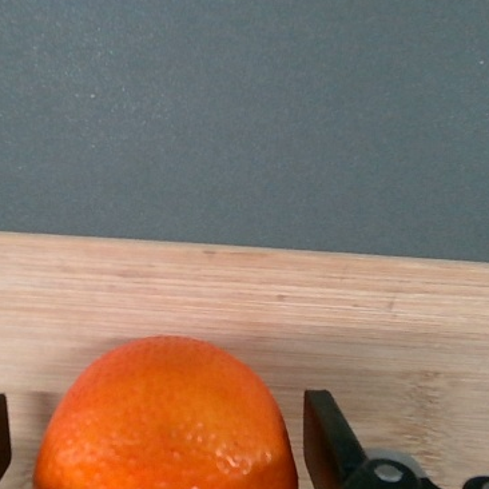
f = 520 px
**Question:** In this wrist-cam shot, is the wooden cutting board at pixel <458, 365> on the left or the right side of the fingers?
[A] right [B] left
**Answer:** [A]

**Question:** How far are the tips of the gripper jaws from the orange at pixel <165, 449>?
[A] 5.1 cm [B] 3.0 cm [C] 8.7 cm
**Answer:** [A]

